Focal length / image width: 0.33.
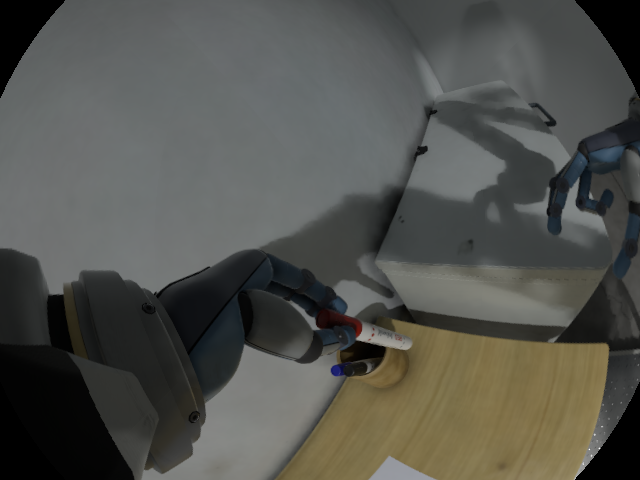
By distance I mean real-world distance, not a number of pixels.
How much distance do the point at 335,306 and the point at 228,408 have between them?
234 millimetres

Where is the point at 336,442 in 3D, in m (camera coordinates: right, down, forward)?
(0.029, 0.355, 0.247)

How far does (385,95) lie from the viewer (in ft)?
1.576

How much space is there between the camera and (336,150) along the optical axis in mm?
341

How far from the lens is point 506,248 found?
0.210 metres

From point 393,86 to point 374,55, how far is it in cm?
12.3

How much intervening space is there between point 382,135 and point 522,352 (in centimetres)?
52.2

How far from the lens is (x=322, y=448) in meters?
0.247

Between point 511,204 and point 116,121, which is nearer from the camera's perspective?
point 116,121

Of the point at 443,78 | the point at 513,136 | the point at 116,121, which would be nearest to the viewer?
the point at 116,121

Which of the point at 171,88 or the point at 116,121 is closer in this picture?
the point at 116,121

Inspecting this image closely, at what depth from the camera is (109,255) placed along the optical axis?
0.133 meters

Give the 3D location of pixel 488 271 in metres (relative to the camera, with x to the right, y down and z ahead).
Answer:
(0.228, 0.043, 0.220)

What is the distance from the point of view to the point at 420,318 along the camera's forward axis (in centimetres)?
46.2

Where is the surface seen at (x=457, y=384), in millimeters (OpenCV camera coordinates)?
(209, 220, 219)

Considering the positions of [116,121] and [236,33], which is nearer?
[116,121]

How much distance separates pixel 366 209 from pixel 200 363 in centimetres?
37.8

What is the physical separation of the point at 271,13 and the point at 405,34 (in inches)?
47.80

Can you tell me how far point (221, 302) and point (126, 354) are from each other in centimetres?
4.0

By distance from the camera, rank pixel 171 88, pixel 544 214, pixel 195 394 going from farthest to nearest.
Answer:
pixel 544 214
pixel 171 88
pixel 195 394

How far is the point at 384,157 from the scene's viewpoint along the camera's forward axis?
0.446m

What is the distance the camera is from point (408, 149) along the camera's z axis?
0.544 meters

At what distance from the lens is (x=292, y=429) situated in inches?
10.54
